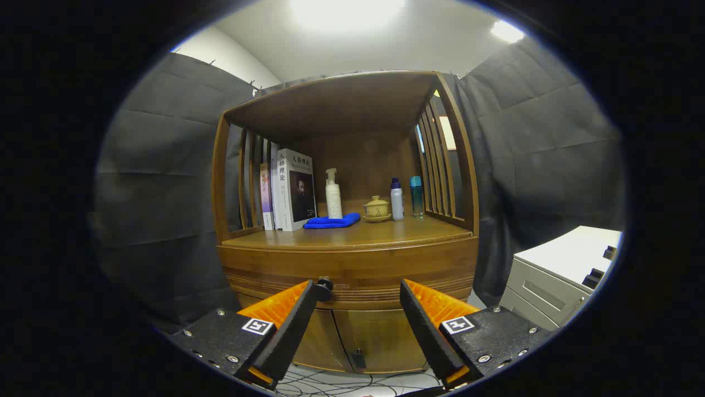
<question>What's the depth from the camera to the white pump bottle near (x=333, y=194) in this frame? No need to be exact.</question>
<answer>I'd estimate 22 inches.</answer>
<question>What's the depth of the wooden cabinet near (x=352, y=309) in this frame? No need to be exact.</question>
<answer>I'd estimate 11 inches.</answer>
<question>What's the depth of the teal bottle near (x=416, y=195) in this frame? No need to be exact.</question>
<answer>I'd estimate 21 inches.</answer>
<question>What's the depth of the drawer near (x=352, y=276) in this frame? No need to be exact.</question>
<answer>I'd estimate 11 inches.</answer>
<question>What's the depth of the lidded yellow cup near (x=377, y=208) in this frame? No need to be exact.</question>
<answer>I'd estimate 20 inches.</answer>
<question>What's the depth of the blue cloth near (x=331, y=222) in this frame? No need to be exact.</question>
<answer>I'd estimate 20 inches.</answer>
